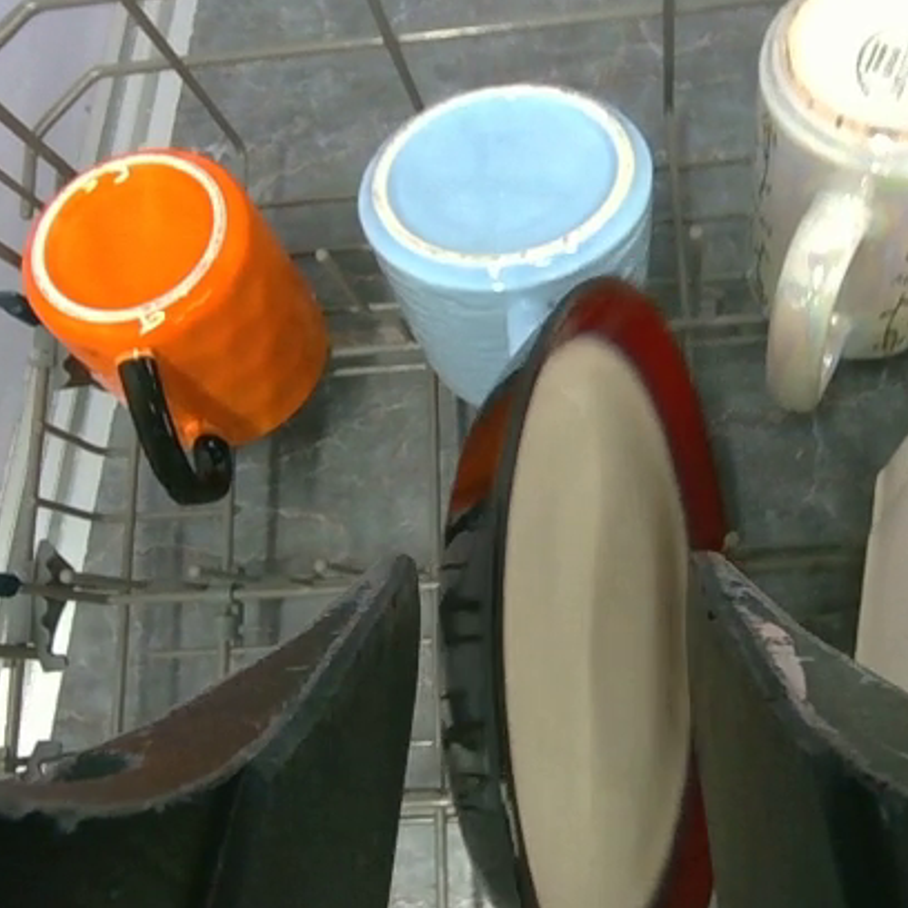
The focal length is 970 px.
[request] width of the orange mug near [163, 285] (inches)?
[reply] 3.1in, roughly.
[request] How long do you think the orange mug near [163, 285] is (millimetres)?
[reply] 113mm.
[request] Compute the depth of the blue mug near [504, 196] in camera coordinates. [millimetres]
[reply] The camera is 326mm from the blue mug near [504, 196].
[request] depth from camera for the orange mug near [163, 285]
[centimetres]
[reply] Its depth is about 32.4cm.
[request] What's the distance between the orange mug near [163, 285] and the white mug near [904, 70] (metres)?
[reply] I'd say 0.247m.
